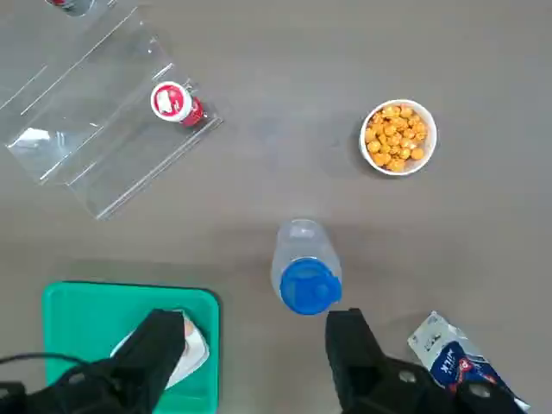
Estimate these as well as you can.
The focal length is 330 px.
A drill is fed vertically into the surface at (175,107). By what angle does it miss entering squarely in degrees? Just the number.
4

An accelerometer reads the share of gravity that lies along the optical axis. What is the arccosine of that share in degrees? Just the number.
8

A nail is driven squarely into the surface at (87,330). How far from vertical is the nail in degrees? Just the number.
1

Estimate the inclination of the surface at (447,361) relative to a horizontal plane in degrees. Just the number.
81

